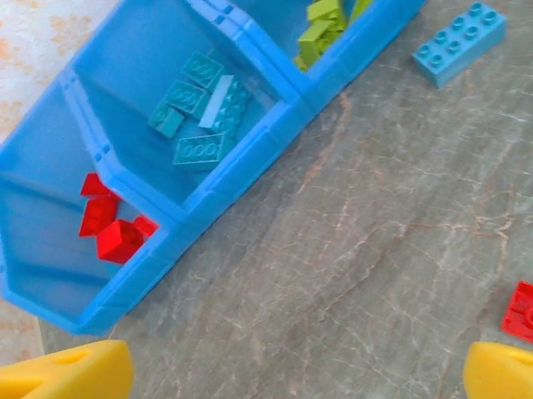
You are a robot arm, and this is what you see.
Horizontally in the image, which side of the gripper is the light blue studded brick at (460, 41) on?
right
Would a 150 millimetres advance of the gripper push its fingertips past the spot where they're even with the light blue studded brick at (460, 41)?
no
